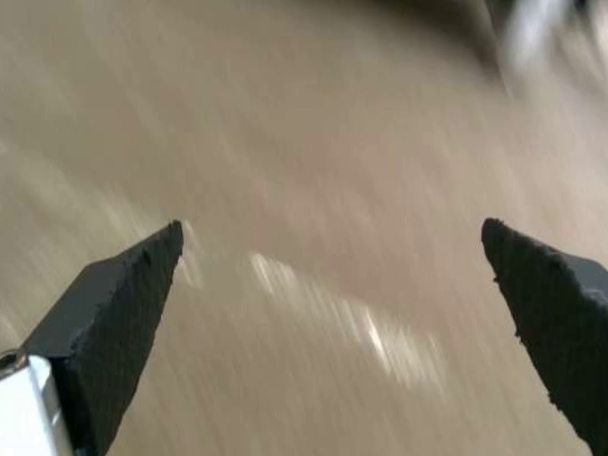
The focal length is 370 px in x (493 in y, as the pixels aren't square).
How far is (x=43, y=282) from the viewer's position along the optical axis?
14.41 inches

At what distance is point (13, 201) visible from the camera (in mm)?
409

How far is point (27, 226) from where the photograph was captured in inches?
15.53

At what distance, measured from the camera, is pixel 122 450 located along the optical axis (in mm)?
307

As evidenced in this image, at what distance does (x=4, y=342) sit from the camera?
1.099ft

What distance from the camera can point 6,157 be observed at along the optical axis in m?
0.44

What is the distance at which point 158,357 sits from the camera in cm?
34.0
